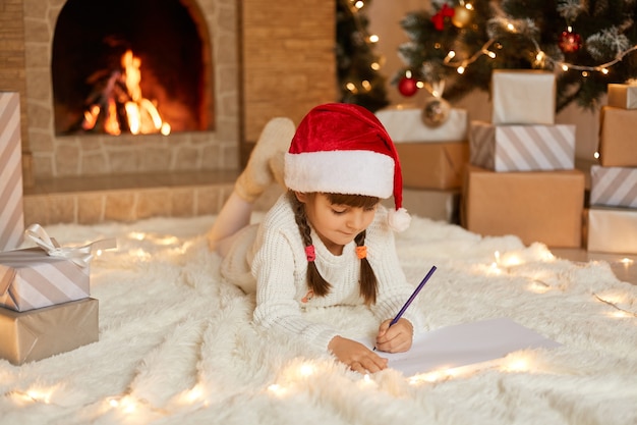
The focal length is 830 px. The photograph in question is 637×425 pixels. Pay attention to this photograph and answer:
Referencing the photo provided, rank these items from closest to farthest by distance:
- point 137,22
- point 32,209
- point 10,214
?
point 10,214
point 32,209
point 137,22

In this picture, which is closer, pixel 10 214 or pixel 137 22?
pixel 10 214

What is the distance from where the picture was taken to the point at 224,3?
3.16 metres

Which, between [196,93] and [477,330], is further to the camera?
[196,93]

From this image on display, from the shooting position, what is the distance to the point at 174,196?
2.75m

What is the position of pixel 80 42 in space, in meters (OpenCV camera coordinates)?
(-0.88, -0.63, 3.08)

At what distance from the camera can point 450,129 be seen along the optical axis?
275 centimetres

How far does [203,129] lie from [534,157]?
1385mm

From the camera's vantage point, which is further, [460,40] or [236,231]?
[460,40]

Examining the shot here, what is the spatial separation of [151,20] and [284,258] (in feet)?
6.37

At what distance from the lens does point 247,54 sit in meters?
3.15

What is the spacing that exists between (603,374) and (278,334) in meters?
0.53

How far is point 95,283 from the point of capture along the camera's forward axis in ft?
6.17

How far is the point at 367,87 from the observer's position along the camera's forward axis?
136 inches

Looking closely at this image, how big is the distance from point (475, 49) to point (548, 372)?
63.7 inches

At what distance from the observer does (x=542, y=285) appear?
189 cm

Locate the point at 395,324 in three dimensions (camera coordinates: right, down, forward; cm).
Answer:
(13, 19, 144)

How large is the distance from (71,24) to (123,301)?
1.64 meters

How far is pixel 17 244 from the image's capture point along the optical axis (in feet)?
6.43

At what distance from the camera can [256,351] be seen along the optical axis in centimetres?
137

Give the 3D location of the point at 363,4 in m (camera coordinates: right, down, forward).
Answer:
(0.18, -0.83, 3.31)

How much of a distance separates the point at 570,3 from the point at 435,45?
1.87 feet

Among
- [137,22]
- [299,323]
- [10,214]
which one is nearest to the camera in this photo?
[299,323]
